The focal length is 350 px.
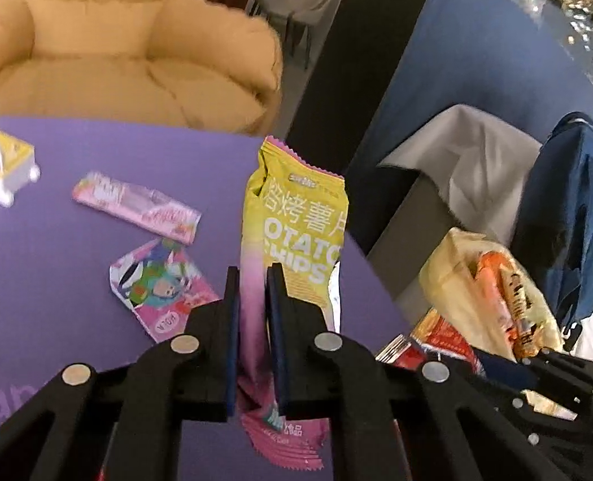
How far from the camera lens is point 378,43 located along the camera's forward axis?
2.100 ft

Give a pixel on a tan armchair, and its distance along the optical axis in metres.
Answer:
[102,21], 0.648 metres

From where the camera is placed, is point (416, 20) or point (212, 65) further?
point (212, 65)

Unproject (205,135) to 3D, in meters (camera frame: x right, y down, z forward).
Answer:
(-0.116, -0.136, 0.423)

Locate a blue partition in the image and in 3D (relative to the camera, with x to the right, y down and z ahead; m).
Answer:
(469, 61), at (0.370, -0.348, 0.579)

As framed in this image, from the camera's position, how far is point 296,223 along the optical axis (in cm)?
13.7

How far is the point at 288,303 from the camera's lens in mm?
98

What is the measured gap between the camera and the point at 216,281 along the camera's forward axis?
0.276 metres

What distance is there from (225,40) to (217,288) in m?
0.558

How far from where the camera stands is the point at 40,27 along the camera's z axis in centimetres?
54.5

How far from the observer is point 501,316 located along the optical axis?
0.302 meters

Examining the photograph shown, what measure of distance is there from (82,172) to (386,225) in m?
0.727

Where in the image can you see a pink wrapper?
[136,204]

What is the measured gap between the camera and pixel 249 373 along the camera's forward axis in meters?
0.096

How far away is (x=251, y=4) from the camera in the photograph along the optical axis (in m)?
2.893

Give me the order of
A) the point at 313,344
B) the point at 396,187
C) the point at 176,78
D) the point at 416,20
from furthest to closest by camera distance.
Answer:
the point at 396,187, the point at 176,78, the point at 416,20, the point at 313,344

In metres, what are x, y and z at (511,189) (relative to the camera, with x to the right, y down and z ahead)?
(0.364, -0.071, 0.499)

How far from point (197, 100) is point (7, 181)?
0.418 m

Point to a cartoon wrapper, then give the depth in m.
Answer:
(156, 286), 0.230 m

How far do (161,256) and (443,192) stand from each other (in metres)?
0.546

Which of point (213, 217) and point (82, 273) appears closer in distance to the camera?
point (82, 273)
